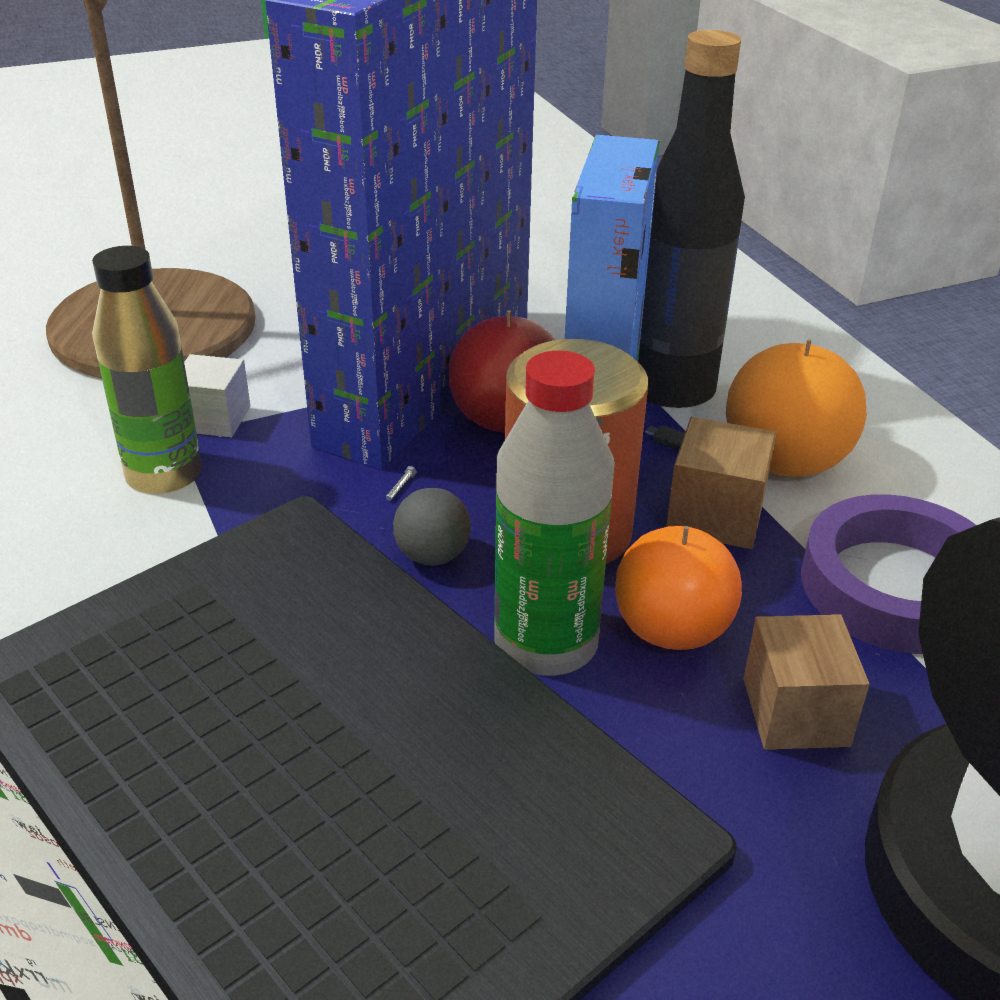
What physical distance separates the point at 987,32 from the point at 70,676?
2.177 m

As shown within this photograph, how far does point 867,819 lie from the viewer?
52.9cm

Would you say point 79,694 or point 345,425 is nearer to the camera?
point 79,694

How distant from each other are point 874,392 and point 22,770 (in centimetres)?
58.1

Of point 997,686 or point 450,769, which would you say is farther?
point 450,769

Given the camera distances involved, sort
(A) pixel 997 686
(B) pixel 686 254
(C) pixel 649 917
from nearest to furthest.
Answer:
1. (A) pixel 997 686
2. (C) pixel 649 917
3. (B) pixel 686 254

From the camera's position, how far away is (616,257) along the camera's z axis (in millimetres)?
633

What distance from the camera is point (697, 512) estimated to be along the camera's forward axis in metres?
0.670

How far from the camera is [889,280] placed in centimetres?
227.4

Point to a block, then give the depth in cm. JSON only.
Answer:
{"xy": [217, 393], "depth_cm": 73.6}

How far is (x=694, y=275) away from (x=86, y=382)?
0.413 meters

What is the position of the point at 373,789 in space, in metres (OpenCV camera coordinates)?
(-0.056, 0.128, 0.523)

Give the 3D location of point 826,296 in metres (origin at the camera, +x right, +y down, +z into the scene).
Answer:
(0.638, -0.398, 2.315)

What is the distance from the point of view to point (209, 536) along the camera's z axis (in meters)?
0.679

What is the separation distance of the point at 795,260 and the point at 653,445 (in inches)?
71.25

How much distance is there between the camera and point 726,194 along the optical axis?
0.706 meters

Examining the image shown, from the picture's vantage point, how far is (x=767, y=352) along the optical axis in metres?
0.711

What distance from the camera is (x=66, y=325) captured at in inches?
33.04
